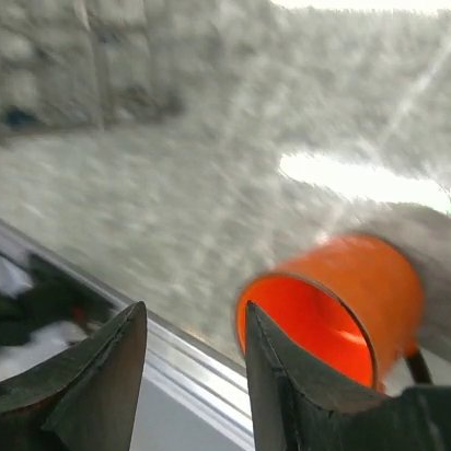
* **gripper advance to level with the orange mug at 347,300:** 4 cm
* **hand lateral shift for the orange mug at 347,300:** right by 7 cm
